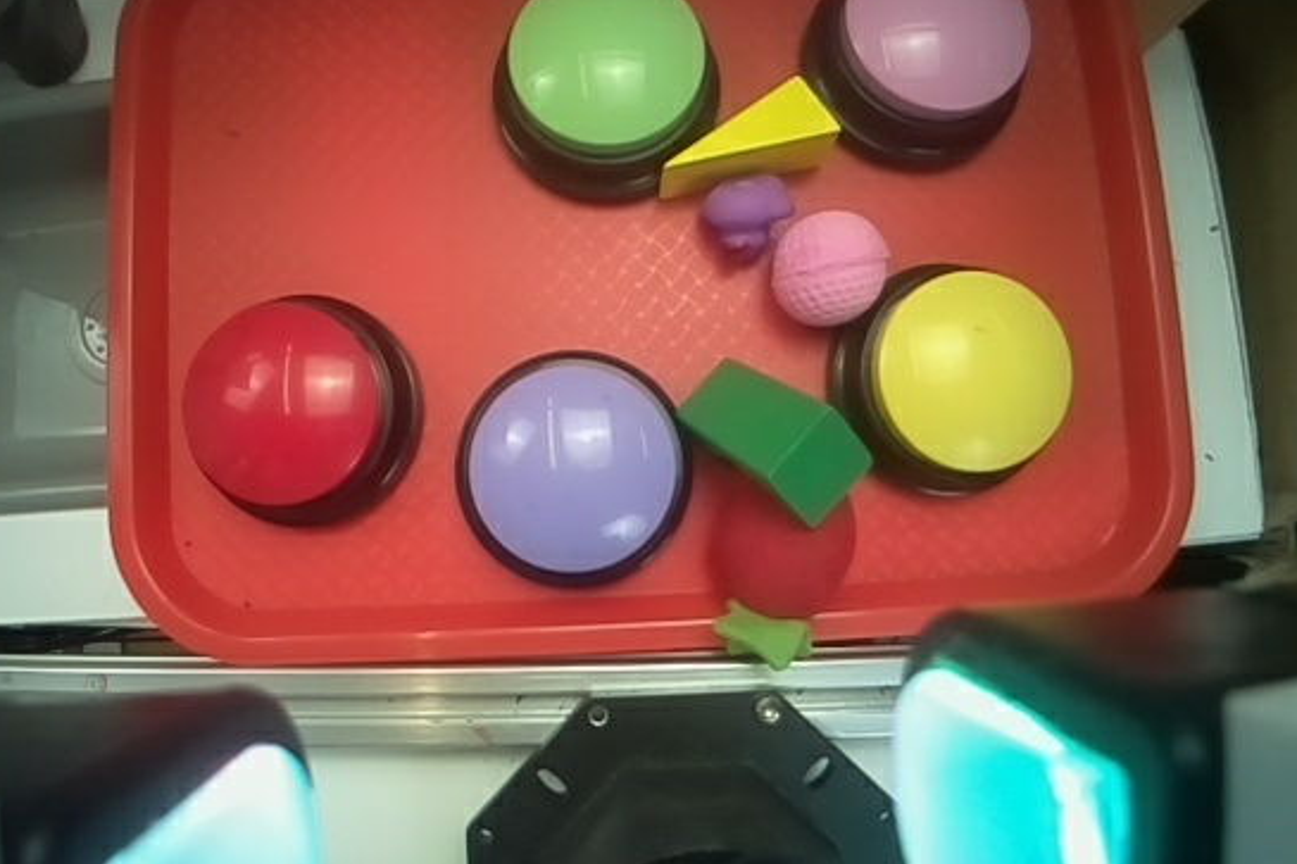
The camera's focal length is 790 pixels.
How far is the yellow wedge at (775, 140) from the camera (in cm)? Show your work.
Actual size ~ 5.4 cm
Opposite edges: (698, 192), (824, 108)
Size in pixels = sqrt((824 - 698)**2 + (192 - 108)**2) = 151 px
Depth = focal length * actual size / size in pixels = 790 * 5.4 / 151 = 28.3 cm
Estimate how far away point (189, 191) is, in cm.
30.2
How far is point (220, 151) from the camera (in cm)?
30.3
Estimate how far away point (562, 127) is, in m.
0.274
